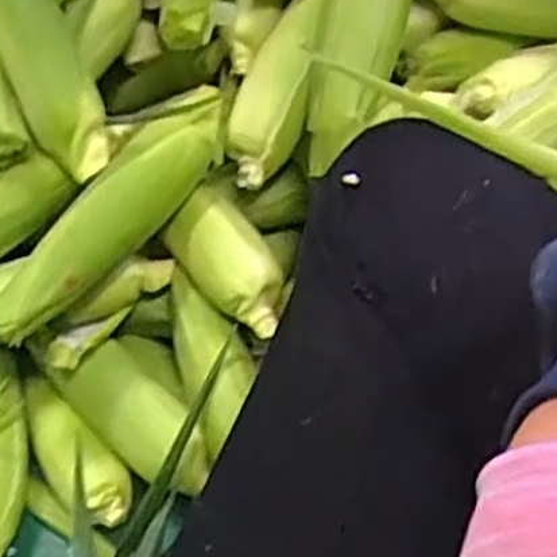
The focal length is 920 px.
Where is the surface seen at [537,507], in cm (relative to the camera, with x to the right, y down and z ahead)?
(6.7, 6.0, 24.5)

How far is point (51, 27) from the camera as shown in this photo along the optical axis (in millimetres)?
640

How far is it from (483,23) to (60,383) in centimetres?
42.7

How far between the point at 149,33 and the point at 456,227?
0.364 meters

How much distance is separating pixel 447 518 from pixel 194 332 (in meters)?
0.231

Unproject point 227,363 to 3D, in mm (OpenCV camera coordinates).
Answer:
(-38, 62, 681)

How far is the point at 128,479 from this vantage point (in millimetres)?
681

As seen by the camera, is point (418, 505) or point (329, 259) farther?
point (418, 505)

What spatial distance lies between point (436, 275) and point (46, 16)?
34.0cm

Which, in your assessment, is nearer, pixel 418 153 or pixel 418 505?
pixel 418 153

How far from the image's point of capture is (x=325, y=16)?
68.2 cm

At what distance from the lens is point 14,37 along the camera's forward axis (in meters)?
0.634

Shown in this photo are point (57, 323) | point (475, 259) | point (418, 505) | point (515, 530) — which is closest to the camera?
point (515, 530)

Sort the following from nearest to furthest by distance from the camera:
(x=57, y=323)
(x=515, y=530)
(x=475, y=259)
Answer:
(x=515, y=530)
(x=475, y=259)
(x=57, y=323)

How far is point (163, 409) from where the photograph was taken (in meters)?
0.690

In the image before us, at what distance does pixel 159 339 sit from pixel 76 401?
8.0 centimetres

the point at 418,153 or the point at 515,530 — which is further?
the point at 418,153

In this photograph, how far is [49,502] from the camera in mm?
704

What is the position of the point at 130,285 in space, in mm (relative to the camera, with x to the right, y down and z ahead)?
(-112, 5, 690)

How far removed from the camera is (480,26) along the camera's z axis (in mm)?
713

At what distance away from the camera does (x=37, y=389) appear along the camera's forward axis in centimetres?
68.8

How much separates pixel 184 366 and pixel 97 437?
8.3 centimetres

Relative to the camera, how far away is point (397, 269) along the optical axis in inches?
20.30
